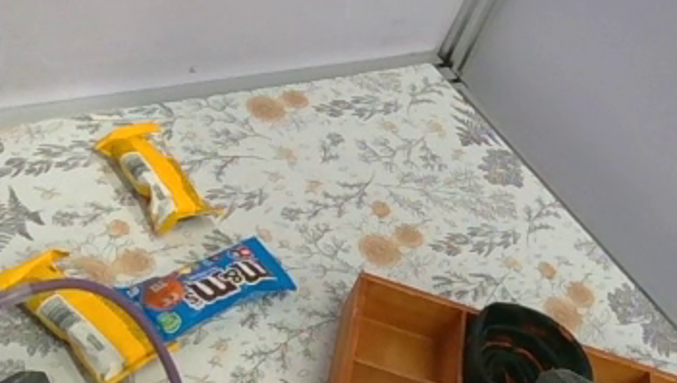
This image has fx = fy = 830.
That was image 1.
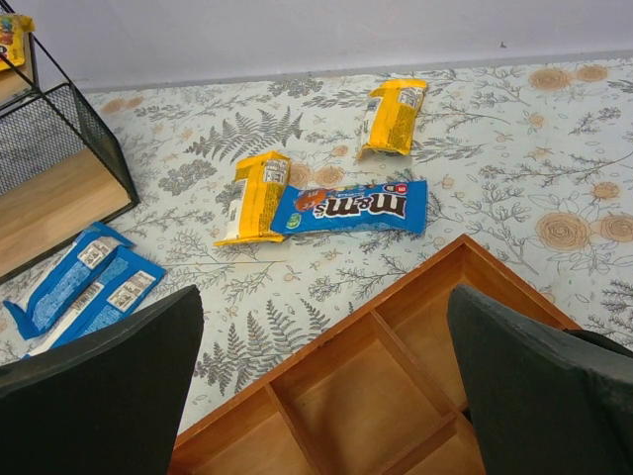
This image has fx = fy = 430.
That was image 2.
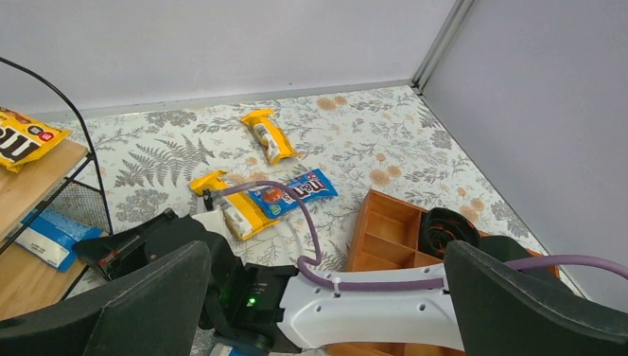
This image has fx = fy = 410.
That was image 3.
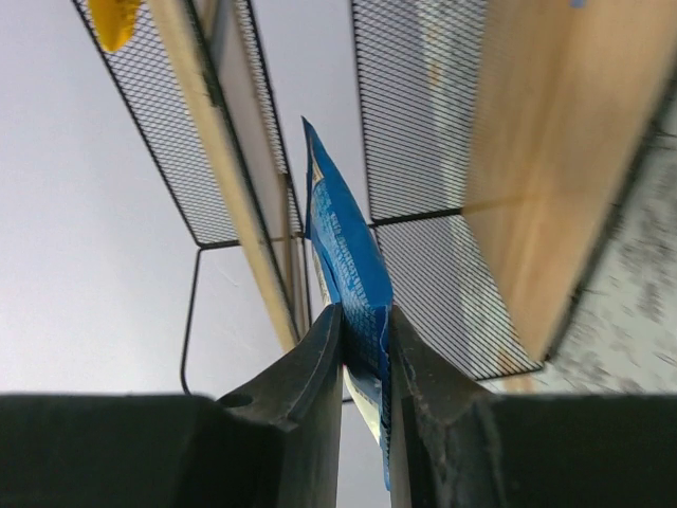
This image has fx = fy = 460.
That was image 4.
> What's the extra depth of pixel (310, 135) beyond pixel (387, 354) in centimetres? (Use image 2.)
18.8 cm
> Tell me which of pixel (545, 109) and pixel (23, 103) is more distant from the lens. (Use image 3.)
pixel (545, 109)
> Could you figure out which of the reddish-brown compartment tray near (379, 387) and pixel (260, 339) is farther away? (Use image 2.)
pixel (260, 339)
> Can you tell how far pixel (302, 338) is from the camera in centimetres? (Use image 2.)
34.3 cm
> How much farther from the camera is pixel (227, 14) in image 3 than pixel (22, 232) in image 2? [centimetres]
15.4 cm
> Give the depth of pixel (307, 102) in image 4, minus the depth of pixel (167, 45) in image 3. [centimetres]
-12.8 cm
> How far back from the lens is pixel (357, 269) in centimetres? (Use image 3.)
59.8 cm
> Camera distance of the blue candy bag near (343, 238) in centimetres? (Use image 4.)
14.3 cm
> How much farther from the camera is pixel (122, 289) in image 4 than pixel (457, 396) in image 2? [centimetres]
26.4 cm
